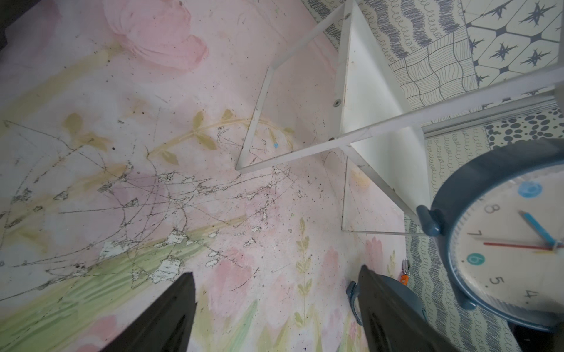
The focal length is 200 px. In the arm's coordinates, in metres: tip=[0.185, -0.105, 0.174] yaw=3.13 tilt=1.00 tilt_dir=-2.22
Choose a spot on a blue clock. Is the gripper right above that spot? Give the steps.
Blue clock: pixel (494, 218)
Spot straight below the gripper: (173, 255)
Error right in the picture ≈ 0.131 m
Error up in the picture ≈ 0.031 m
Picture right, in the arm's axes = (cos(yaw), sin(yaw)) = (cos(3.13), sin(3.13)) = (-1.000, 0.012)
Picture up, in the arm's axes = (-sin(yaw), cos(yaw)) = (-0.012, -1.000)
Move = error right × picture right + error up × picture up = 0.131 × (-1.000, 0.012) + 0.031 × (-0.012, -1.000) = (-0.131, -0.029) m
Target = tip + move = (0.185, -0.105) + (-0.131, -0.029) = (0.054, -0.134) m
Length of the move = √((-0.131)² + (-0.029)²) = 0.134 m
Lined up (within 0.02 m)? 0.134 ≥ 0.02, so no
